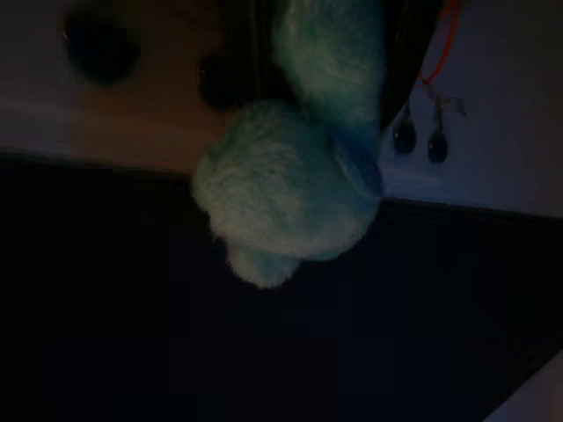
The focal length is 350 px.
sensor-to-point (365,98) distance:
0.067 metres
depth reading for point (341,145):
0.069 metres
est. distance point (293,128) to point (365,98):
0.015 metres
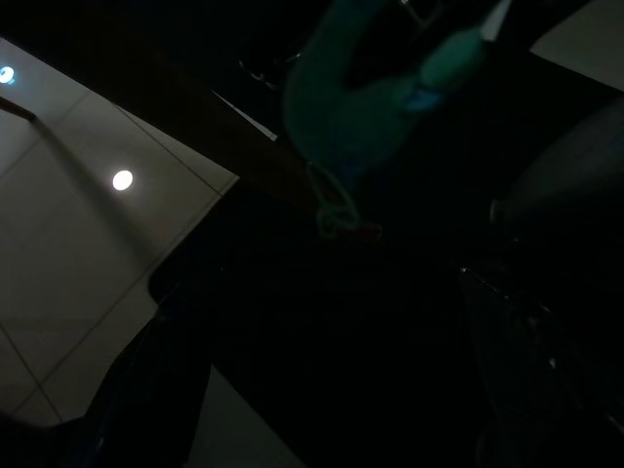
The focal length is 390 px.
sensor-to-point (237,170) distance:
0.376 metres
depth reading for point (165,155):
0.935 metres
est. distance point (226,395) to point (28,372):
0.449 metres
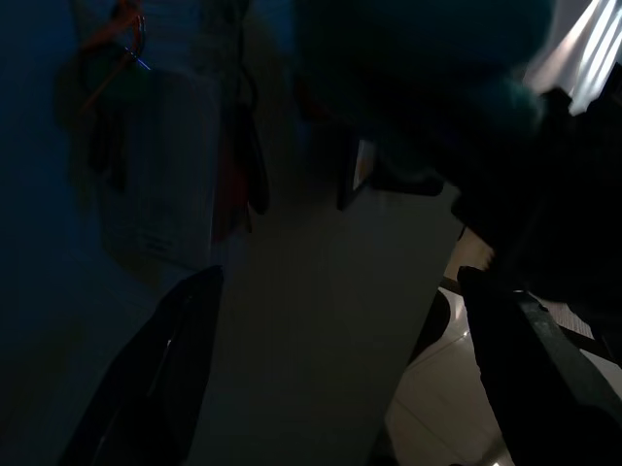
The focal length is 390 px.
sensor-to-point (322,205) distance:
0.277 metres
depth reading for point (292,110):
0.227 metres
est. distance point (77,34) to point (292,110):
0.119 metres
